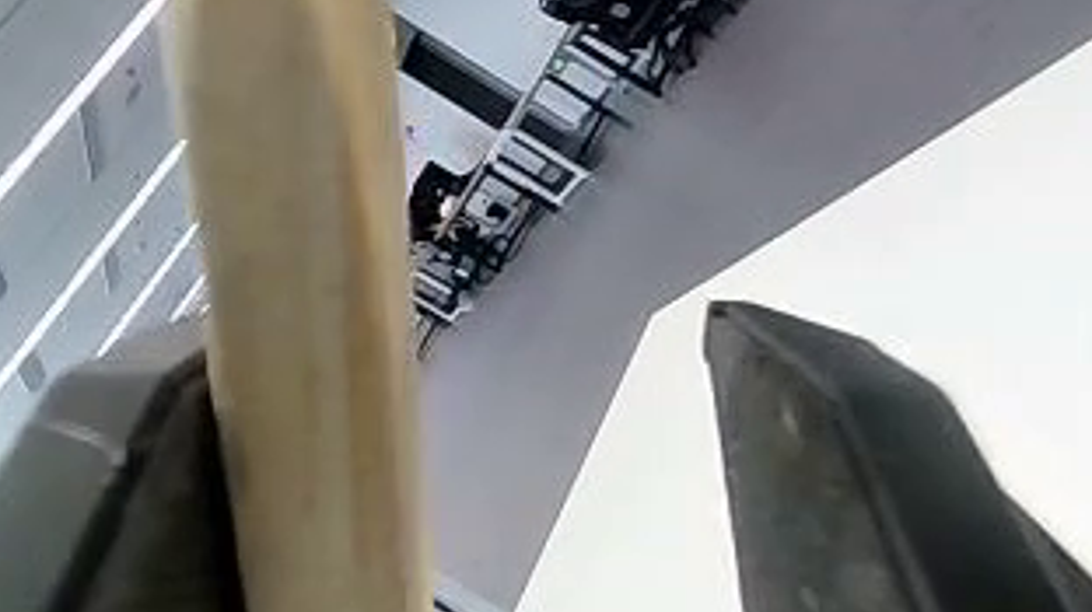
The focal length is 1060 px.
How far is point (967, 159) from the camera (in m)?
0.482
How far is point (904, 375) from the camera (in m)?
0.077
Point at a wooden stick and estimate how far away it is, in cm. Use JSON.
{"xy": [281, 29], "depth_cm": 6.9}
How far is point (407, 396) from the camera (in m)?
0.080
